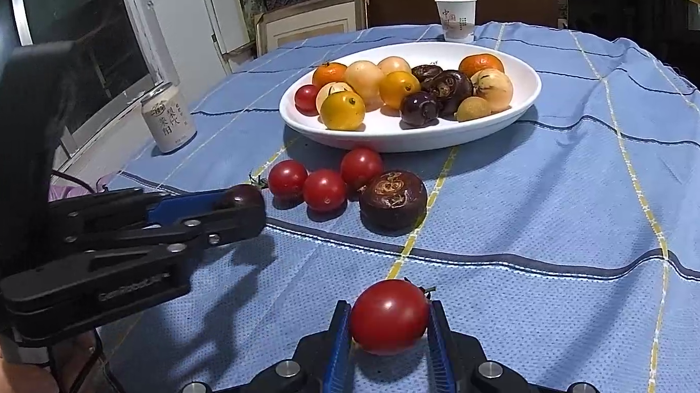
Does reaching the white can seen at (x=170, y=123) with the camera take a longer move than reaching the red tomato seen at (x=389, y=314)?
yes
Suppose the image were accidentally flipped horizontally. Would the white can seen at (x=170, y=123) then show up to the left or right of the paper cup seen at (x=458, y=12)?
right
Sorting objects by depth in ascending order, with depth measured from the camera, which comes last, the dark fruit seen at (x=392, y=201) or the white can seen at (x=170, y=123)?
the white can
